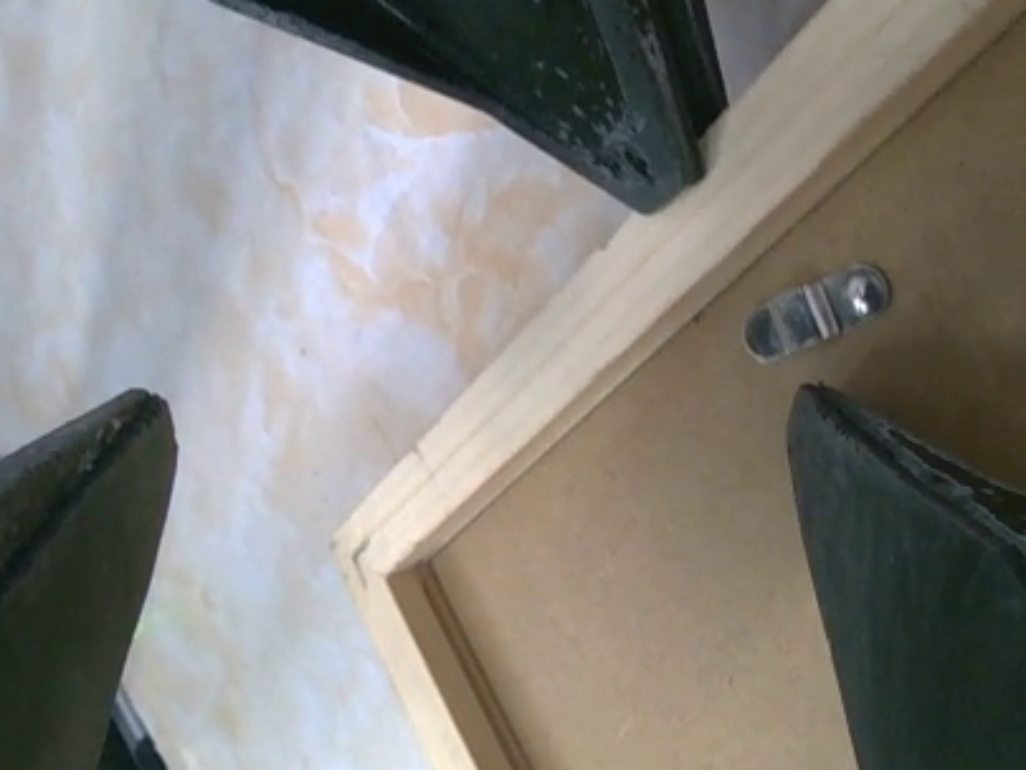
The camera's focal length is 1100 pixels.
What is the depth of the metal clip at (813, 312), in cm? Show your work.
True size ≈ 2.2 cm
Opposite edges: (746, 340), (887, 282)
Size in pixels = √((887 − 746)² + (340 − 282)²) = 152 px
Distance = focal length × true size / size in pixels = 1100 × 2.2 / 152 = 15.9 cm
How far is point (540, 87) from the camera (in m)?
0.146
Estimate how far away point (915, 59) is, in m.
0.128
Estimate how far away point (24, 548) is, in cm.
10.2
